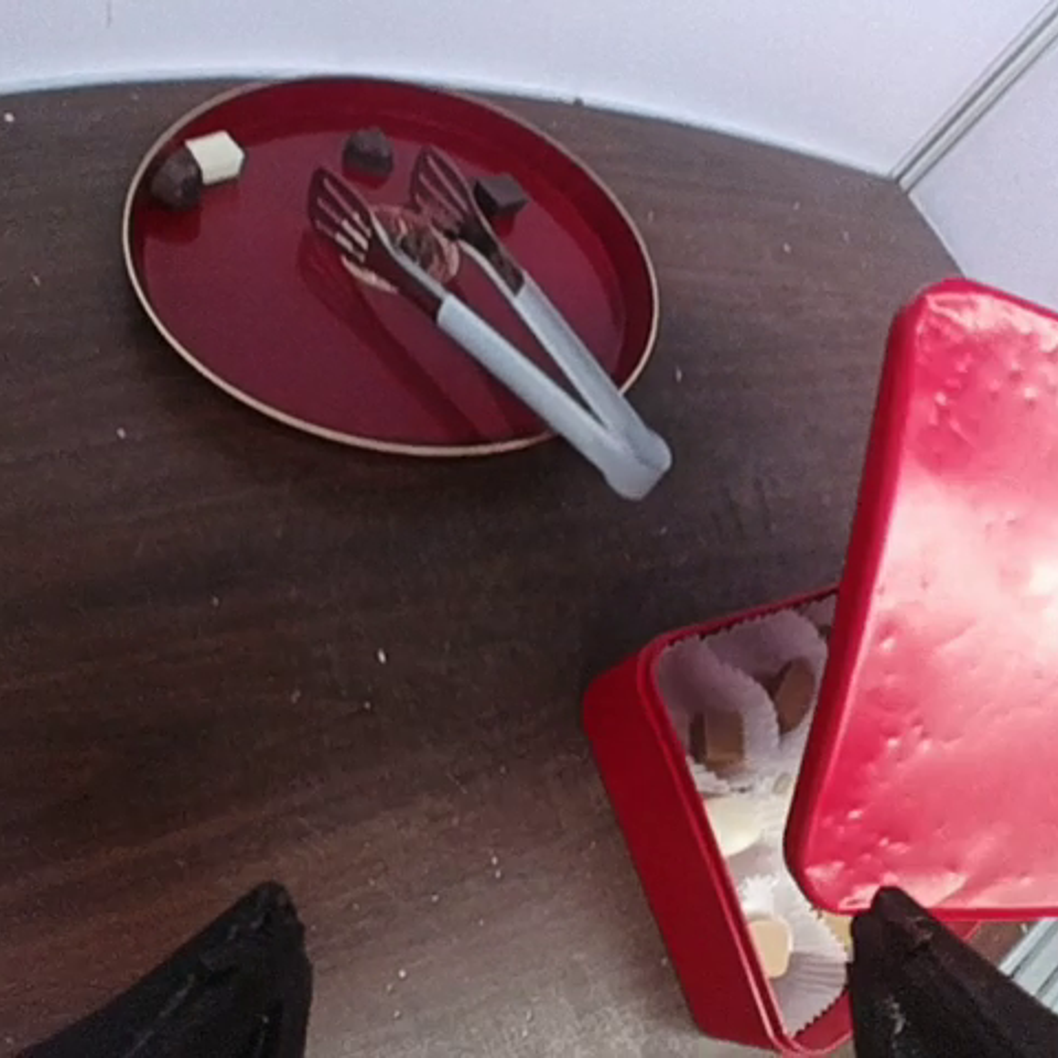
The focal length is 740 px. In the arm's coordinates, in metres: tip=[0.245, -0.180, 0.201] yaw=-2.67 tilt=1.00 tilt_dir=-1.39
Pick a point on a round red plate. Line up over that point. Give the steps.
Round red plate: pixel (252, 298)
Going straight down, the gripper lands at: (370, 921)
Offset right in the image ≈ -0.101 m
Offset up in the image ≈ 0.275 m
Image right, in the arm's axes = (cos(yaw), sin(yaw)) = (cos(-2.67), sin(-2.67)) = (-0.891, -0.454)
Image up, in the arm's axes = (-sin(yaw), cos(yaw)) = (0.454, -0.891)
Move = offset right * image right + offset up * image up = -0.101 * (-0.891, -0.454) + 0.275 * (0.454, -0.891) = (0.215, -0.199) m
Target = tip + move = (0.245, -0.180) + (0.215, -0.199) = (0.460, -0.379) m
Distance to move = sqrt(0.215^2 + (-0.199)^2) = 0.293 m
Lined up before moving (within 0.02 m)? 0.293 >= 0.02, so no
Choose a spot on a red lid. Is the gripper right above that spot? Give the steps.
Red lid: pixel (1021, 754)
Going straight down, the gripper lands at: (370, 921)
Offset right in the image ≈ 0.150 m
Offset up in the image ≈ 0.039 m
Image right, in the arm's axes = (cos(yaw), sin(yaw)) = (cos(-2.67), sin(-2.67)) = (-0.891, -0.454)
Image up, in the arm's axes = (-sin(yaw), cos(yaw)) = (0.454, -0.891)
Move = offset right * image right + offset up * image up = 0.150 * (-0.891, -0.454) + 0.039 * (0.454, -0.891) = (-0.116, -0.103) m
Target = tip + move = (0.245, -0.180) + (-0.116, -0.103) = (0.129, -0.283) m
Distance to move = sqrt((-0.116)^2 + (-0.103)^2) = 0.155 m
Lined up (within 0.02 m)? 0.155 >= 0.02, so no
